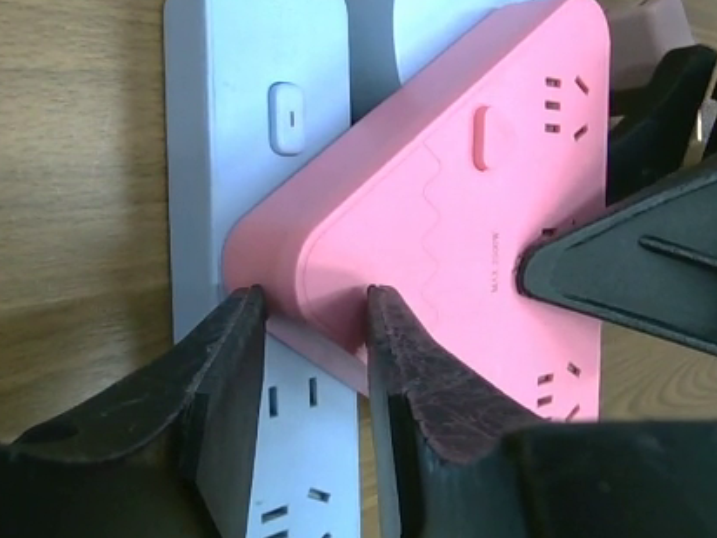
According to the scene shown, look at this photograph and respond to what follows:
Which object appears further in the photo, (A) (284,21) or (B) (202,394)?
(A) (284,21)

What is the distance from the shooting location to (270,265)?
0.500 ft

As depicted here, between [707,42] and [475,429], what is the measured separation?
382mm

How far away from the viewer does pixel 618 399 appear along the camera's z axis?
13.21 inches

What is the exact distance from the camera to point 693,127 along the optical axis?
0.25m

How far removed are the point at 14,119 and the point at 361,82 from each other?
97mm

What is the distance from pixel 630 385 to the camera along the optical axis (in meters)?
0.34

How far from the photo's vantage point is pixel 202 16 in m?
0.16

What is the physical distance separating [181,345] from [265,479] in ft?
0.26

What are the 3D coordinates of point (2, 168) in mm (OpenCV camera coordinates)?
(-82, -23, 152)

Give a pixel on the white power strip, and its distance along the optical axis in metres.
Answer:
(258,93), 0.168 metres

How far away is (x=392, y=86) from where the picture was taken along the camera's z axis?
0.19 meters

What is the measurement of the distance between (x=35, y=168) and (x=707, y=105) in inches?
9.55

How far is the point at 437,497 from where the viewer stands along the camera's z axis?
47mm

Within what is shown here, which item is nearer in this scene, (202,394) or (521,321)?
(202,394)

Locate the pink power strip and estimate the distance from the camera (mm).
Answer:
[475,197], 178 mm

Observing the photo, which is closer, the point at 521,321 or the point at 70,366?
the point at 70,366

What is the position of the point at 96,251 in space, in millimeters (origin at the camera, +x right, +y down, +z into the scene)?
(-65, -4, 168)

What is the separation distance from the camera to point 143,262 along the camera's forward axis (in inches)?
6.92
